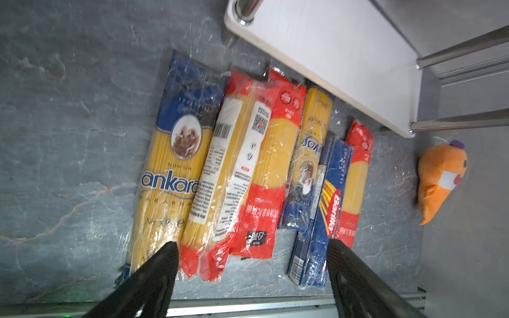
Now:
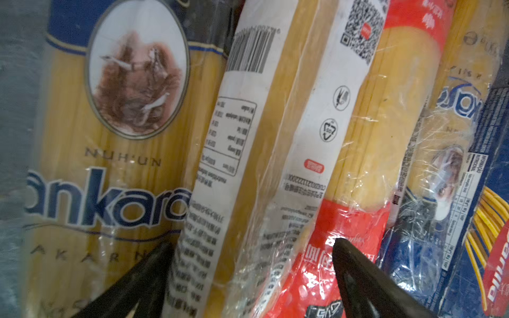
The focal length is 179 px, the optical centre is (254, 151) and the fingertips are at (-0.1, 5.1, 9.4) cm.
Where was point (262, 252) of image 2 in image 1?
[227, 199]
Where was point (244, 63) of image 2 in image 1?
[220, 135]
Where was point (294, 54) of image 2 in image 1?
[236, 133]
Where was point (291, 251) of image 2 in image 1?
[239, 201]
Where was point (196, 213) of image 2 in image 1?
[204, 184]
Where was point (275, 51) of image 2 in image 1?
[230, 132]
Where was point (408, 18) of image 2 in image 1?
[280, 115]
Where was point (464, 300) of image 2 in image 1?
[319, 231]
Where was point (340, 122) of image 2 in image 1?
[254, 154]
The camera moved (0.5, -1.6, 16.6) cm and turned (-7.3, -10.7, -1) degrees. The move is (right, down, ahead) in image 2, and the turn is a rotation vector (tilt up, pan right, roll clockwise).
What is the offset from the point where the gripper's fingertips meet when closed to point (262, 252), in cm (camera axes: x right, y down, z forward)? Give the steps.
Same point in image 1: (227, 199)
Lens distortion: small
With the camera's turn undone = (227, 199) rotated by (7.3, 10.7, 1) degrees = (260, 175)
Shift in y = 175 - 252 = -77 px
Pixels from centre = 175 - 151 = 24 px
Depth = (focal length · move down - pixels from centre · move ahead) / shift = (179 · (-1.6) - 24 · 16.6) / (-77) = (-286.4 - 398.4) / (-77) = -684.8 / (-77) = 8.9 cm
Right of the camera ≈ 0.4 cm
Down from the camera ≈ 4.7 cm
From the fingertips = (right, down, depth) - fingertips = (0.4, 4.7, 8.9) - (-0.1, 5.1, 9.4) = (0.5, -0.4, -0.5) cm
Between the fingers? yes
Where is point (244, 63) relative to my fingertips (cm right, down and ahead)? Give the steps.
Same point in image 1: (220, 135)
Lens distortion: small, but non-square pixels can throw off triangulation
Estimated depth ≈ 8.1 cm
Right of the camera ≈ -0.4 cm
Down from the camera ≈ -3.7 cm
From the fingertips = (right, down, depth) - fingertips = (-0.4, -3.7, 8.1) - (-0.1, 5.1, 9.4) = (-0.3, -8.8, -1.3) cm
Between the fingers? no
